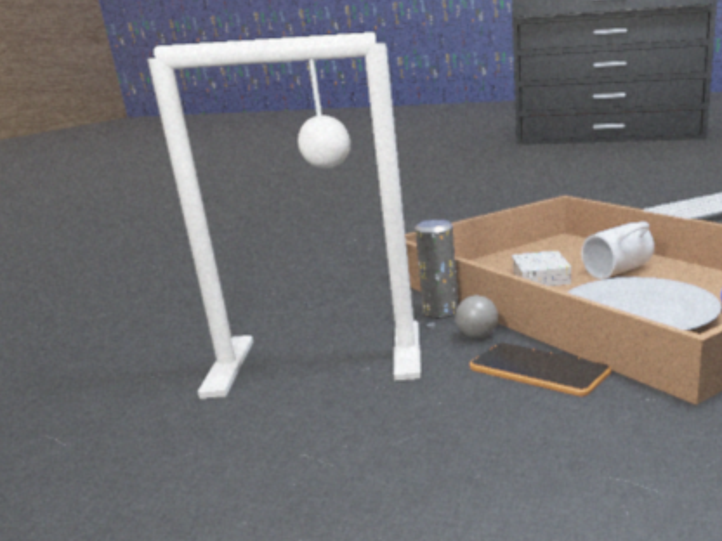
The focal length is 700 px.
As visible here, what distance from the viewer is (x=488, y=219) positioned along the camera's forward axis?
4.108 ft

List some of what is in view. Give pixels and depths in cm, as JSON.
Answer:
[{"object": "mug", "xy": [625, 250], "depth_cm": 105.3}, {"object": "plate", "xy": [655, 300], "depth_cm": 95.3}, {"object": "ball", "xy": [476, 316], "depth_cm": 88.9}]

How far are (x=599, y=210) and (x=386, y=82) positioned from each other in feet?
2.050

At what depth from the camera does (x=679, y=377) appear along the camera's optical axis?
695mm

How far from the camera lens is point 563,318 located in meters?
0.839

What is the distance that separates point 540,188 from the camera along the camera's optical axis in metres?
1.800

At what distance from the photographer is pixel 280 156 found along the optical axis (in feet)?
9.071

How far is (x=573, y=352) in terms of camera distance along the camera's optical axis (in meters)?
0.836

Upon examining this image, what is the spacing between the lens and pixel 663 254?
45.22 inches

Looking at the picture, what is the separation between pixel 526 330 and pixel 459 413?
0.223 m

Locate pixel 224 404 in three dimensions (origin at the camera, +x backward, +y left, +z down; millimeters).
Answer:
(-826, 155, 156)

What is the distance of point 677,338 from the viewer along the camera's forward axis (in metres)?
0.687

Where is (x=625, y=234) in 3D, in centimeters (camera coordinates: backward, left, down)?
(-103.2, -40.4, -5.6)
